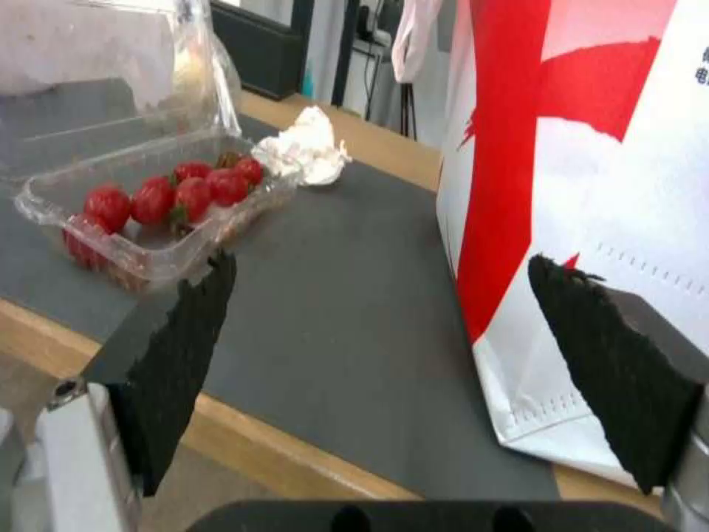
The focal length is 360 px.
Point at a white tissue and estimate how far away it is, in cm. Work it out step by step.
Location: (306, 145)
Edge pixels: (286, 130), (325, 184)
Span in pixels = sqrt((325 - 286)**2 + (184 - 130)**2) = 67 px
Physical span ~ 7.5 cm
Depth = focal length * physical span / span in pixels = 360 * 7.5 / 67 = 40.3 cm
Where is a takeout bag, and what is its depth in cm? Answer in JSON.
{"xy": [577, 139], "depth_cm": 17.3}
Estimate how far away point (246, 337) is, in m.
0.229
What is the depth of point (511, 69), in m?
0.204
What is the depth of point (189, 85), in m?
0.403
